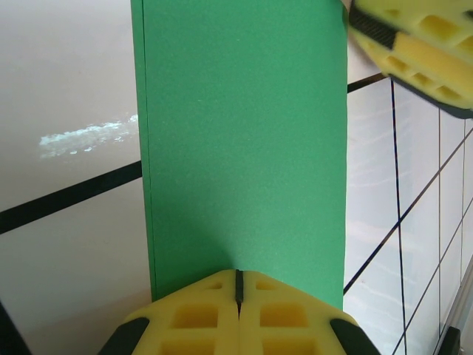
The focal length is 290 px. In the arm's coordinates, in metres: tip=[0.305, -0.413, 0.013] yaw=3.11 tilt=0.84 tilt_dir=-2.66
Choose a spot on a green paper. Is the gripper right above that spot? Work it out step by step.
Green paper: at (242, 79)
Going straight down, the gripper lands at: (230, 281)
Error right in the picture ≈ 0.004 m
Error up in the picture ≈ 0.066 m
Picture right, in the arm's axes = (cos(yaw), sin(yaw)) = (cos(3.11), sin(3.11)) = (-1.000, 0.032)
Picture up, in the arm's axes = (-sin(yaw), cos(yaw)) = (-0.032, -1.000)
Move = error right * picture right + error up * picture up = 0.004 * (-1.000, 0.032) + 0.066 * (-0.032, -1.000) = (-0.006, -0.066) m
New position = tip + move = (0.305, -0.413) + (-0.006, -0.066) = (0.299, -0.479) m
Distance to move = sqrt((-0.006)^2 + (-0.066)^2) = 0.066 m
Lined up (within 0.02 m)? 0.066 >= 0.02, so no
